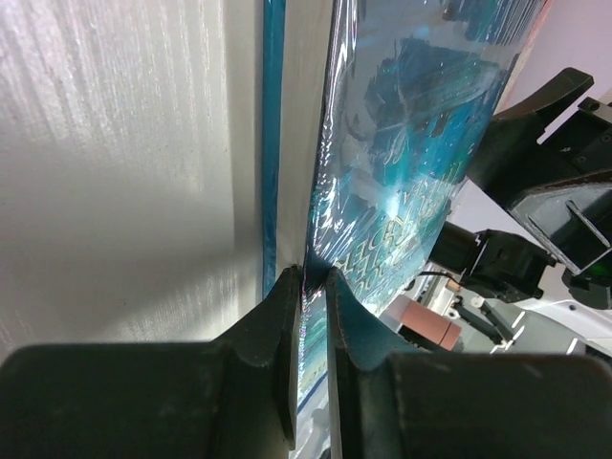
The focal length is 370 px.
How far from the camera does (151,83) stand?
7.2 centimetres

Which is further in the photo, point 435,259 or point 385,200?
point 435,259

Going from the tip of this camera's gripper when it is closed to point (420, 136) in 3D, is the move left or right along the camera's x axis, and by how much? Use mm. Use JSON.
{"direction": "right", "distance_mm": 42}

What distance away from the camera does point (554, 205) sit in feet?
0.65

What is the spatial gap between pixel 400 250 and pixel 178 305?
0.13 m

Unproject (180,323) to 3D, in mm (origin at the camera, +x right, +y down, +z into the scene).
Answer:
(-42, 30, 119)

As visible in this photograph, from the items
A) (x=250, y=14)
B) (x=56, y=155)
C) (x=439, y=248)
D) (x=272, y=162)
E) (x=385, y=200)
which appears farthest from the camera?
(x=439, y=248)

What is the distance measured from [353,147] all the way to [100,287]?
0.08 meters

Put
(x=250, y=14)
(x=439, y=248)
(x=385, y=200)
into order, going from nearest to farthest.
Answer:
(x=250, y=14) < (x=385, y=200) < (x=439, y=248)

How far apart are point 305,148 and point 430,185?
107 mm

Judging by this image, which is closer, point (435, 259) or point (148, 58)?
point (148, 58)

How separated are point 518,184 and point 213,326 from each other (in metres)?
0.24

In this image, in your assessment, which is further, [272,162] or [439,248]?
[439,248]

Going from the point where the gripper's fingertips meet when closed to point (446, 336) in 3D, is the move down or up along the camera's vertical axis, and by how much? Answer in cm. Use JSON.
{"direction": "down", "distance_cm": 22.5}

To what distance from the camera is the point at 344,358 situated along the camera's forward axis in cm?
6.5

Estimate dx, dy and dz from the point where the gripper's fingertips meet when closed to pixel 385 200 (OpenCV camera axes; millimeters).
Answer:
(30, -31, 3)

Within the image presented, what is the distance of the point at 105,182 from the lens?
0.241 ft

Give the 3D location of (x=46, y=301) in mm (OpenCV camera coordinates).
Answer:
(-53, 14, 74)

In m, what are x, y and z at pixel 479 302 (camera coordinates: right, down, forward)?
(0.638, 0.274, 1.405)

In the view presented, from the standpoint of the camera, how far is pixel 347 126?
0.11m

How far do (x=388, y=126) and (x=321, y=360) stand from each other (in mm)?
125

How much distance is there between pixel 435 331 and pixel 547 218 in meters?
0.72

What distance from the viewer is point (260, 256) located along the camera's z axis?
146 millimetres

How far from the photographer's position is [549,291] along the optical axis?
446mm

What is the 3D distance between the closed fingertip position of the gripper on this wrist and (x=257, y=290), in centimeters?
2.6

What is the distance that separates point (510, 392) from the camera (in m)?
0.03

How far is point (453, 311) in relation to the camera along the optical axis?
1.46 metres
